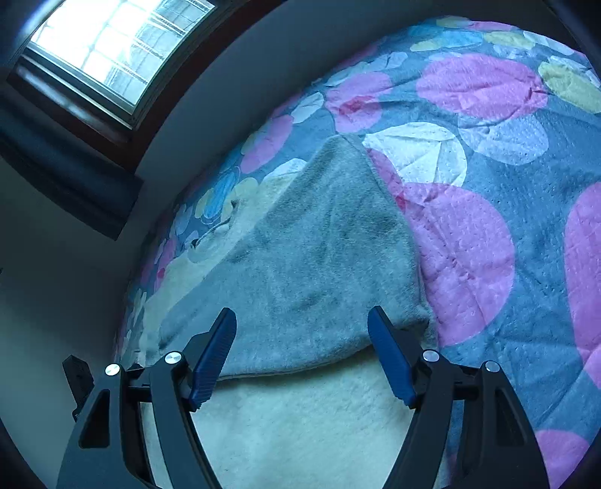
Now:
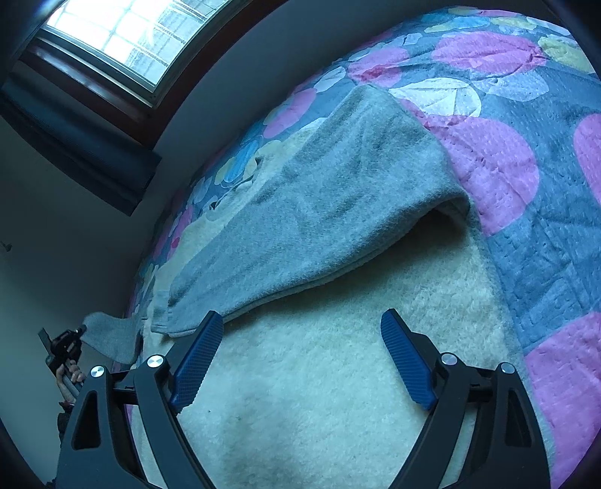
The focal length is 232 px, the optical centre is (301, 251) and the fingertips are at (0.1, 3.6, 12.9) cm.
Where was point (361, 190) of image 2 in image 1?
[324, 288]
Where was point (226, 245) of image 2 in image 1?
[207, 301]
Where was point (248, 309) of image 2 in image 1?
[228, 378]
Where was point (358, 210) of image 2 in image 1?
[321, 310]
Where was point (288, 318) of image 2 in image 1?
[262, 392]
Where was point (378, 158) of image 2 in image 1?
[344, 249]
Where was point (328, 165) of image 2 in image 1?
[296, 241]
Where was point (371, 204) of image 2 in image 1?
[333, 310]
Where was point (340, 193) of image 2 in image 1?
[306, 283]
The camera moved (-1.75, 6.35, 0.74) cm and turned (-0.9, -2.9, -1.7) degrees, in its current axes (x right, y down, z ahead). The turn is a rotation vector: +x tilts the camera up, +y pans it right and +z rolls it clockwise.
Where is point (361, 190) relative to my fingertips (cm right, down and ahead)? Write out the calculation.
In image 1: (324, 288)
Lens distortion: small
Corrected for the turn = (324, 288) rotated by (0.9, 2.9, 1.7) degrees = (335, 285)
Disparity in y = 285 - 190 = 95 px
Pixels from centre = 285 - 251 = 34 px
Depth = (focal length · move down - pixels from centre · move ahead) / disparity = (232 · 6.35 - 34 · 0.74) / 95 = (1473.2 - 25.16) / 95 = 1448.04 / 95 = 15.2 cm
Right of the camera ≈ 4.1 cm
Down from the camera ≈ -4.2 cm
From the fingertips = (right, down, depth) - fingertips = (4.1, -4.2, 15.2) - (0.1, 3.6, 12.9) = (4.0, -7.8, 2.3) cm
Between the fingers? no
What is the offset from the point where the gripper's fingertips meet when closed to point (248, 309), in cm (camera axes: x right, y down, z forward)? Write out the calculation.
In image 1: (228, 378)
Lens distortion: too large to triangulate
Depth ≈ 17.8 cm
Right of the camera ≈ -4.3 cm
Down from the camera ≈ 4.6 cm
From the fingertips = (right, down, depth) - fingertips = (-4.3, 4.6, 17.8) - (0.1, 3.6, 12.9) = (-4.4, 1.0, 4.9) cm
Between the fingers? no
